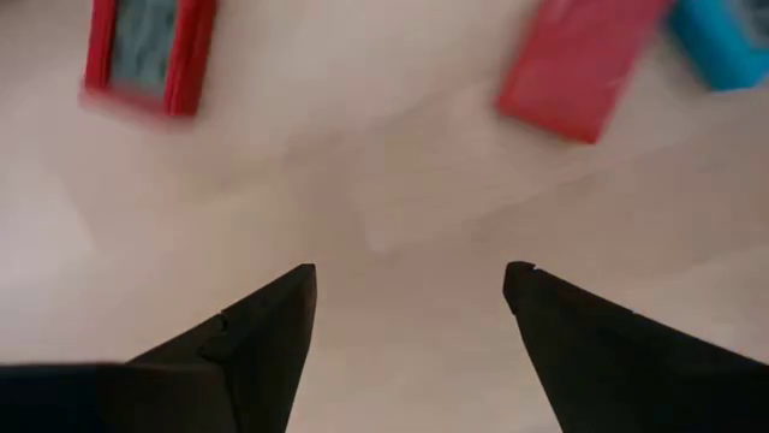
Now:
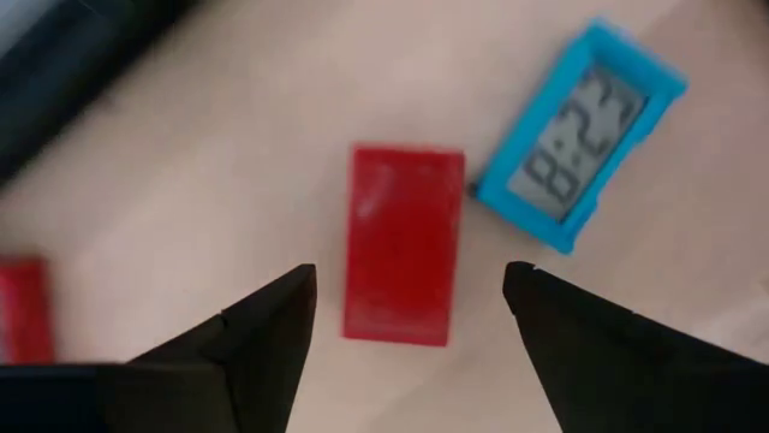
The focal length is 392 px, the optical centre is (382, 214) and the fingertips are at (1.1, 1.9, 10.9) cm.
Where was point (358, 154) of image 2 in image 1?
out of view
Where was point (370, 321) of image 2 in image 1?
[526, 97]
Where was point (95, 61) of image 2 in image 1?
out of view
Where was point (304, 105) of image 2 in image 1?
out of view
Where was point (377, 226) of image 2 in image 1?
out of view
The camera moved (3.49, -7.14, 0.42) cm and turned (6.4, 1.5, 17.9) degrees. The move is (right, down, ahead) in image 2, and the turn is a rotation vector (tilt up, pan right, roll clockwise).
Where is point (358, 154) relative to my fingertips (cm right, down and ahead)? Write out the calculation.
Same point in image 1: out of view, so can't triangulate
Depth ≈ 11.8 cm
Right of the camera = (x − centre x) × depth ÷ focal length = (358 − 382) × 11.8 ÷ 392 = -0.7 cm
Down from the camera = (y − centre y) × depth ÷ focal length = (154 − 214) × 11.8 ÷ 392 = -1.8 cm
From the fingertips = (right, down, depth) − fingertips = (-0.7, -1.8, 11.8) − (1.1, 1.9, 10.9) = (-1.8, -3.7, 0.9) cm
Is that point where the fingertips would close? no
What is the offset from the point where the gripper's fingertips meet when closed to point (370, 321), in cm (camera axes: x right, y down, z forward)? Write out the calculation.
Same point in image 1: (526, 97)
Lens distortion: small
Without the rotation = (526, 97) rotated by (-6.4, -1.5, -17.9) degrees = (476, 108)
Parallax in y = 108 − 321 = -213 px
Pixels from centre = 108 − 214 = -106 px
Depth = (focal length × move down − pixels from centre × move ahead) ÷ parallax = (392 × (-7.14) − (-106) × 0.42) ÷ (-213) = (-2798.88 − (-44.52)) ÷ (-213) = -2754.36 ÷ (-213) = 12.9 cm
Right of the camera = (x − centre x) × depth ÷ focal length = (370 − 382) × 12.9 ÷ 392 = -0.4 cm
Down from the camera = (y − centre y) × depth ÷ focal length = (321 − 214) × 12.9 ÷ 392 = 3.5 cm
From the fingertips = (right, down, depth) − fingertips = (-0.4, 3.5, 12.9) − (1.1, 1.9, 10.9) = (-1.5, 1.6, 2.0) cm
Is that point where the fingertips would close? no
